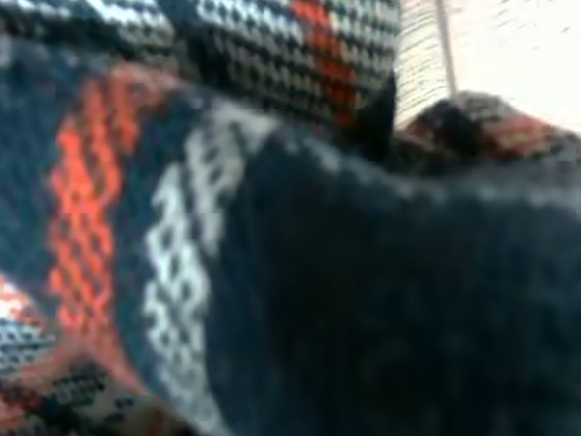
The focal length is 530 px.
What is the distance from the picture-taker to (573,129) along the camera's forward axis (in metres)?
0.193

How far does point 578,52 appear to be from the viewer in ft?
0.588

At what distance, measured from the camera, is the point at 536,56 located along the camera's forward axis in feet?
0.573

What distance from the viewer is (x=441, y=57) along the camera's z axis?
16.4 cm

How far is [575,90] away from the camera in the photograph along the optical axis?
18.6 centimetres

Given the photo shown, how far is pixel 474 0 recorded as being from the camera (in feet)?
0.523

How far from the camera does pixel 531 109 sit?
0.184 meters
